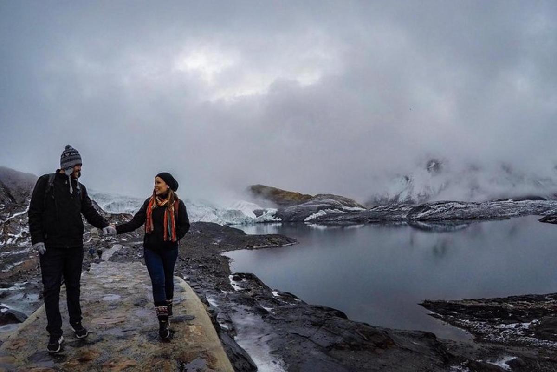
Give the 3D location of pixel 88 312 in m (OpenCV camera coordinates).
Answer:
(-3.73, 2.48, 6.60)

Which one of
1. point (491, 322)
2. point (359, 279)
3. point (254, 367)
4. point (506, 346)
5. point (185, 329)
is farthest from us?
point (359, 279)

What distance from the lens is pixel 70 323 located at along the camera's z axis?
5.36 metres

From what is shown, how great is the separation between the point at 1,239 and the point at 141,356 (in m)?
25.5

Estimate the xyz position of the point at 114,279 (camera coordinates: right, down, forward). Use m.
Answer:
(-4.90, 2.79, 10.06)

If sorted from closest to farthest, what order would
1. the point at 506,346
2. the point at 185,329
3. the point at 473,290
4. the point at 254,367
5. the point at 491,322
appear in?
the point at 185,329
the point at 254,367
the point at 506,346
the point at 491,322
the point at 473,290

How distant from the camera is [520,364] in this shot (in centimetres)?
1102

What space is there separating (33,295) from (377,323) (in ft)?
57.6

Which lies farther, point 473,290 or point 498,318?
point 473,290

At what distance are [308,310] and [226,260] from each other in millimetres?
34103

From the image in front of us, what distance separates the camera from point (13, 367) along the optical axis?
435 cm

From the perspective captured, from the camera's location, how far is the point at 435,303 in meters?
24.2

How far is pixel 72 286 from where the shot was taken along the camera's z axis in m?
5.19

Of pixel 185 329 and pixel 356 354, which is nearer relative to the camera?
pixel 185 329

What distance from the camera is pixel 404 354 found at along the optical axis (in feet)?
31.7

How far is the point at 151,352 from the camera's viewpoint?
4.79 meters

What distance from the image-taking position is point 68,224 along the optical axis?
4953 millimetres

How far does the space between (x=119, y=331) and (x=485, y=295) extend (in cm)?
2853

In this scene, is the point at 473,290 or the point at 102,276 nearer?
the point at 102,276

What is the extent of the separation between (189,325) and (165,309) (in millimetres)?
726

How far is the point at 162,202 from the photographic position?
541 centimetres

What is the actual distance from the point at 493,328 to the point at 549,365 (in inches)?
281

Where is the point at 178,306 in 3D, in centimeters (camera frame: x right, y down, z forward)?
(-206, 249, 697)
